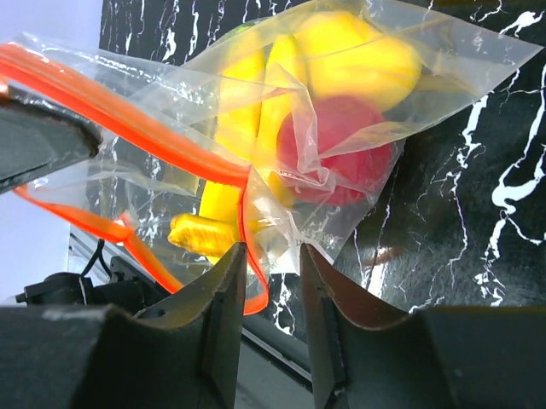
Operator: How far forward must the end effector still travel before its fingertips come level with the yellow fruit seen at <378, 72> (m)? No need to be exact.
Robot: 0.13m
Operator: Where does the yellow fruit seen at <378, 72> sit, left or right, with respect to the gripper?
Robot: right
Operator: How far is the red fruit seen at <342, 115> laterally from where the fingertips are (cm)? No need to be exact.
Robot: 5cm to the right
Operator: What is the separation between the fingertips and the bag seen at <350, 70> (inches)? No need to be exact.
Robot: 6in
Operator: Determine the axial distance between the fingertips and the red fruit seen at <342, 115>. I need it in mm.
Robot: 105mm
